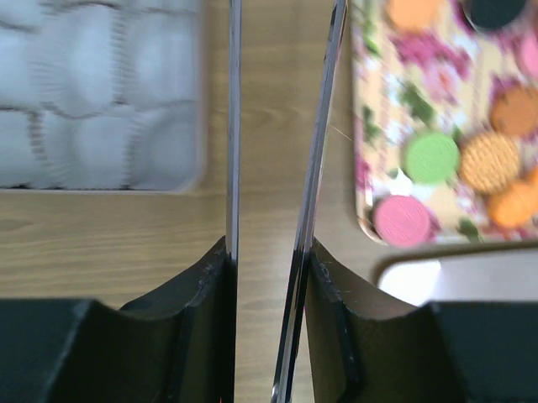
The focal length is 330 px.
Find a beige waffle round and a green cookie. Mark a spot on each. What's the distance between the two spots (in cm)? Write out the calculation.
Beige waffle round: pixel (490, 157), depth: about 26.3 cm
Green cookie: pixel (432, 153), depth: about 26.6 cm
Difference in the image plane: about 4.6 cm
Depth difference = 26.6 - 26.3 = 0.3 cm
Straight-line distance = sqrt(difference in the image plane^2 + depth difference^2) = sqrt(4.6^2 + 0.3^2) = 4.6 cm
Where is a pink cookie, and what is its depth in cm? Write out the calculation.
Pixel: (402, 220)
Edge pixels: (374, 221), (430, 221)
Size in the image = 430 - 374 = 56 px
True size: about 4.6 cm
Distance = focal length * true size / size in the image = 330 * 4.6 / 56 = 27.1 cm
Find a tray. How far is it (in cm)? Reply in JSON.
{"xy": [447, 92], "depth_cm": 26.7}
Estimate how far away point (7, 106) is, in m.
0.24
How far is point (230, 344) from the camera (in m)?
0.12
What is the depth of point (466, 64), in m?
0.26
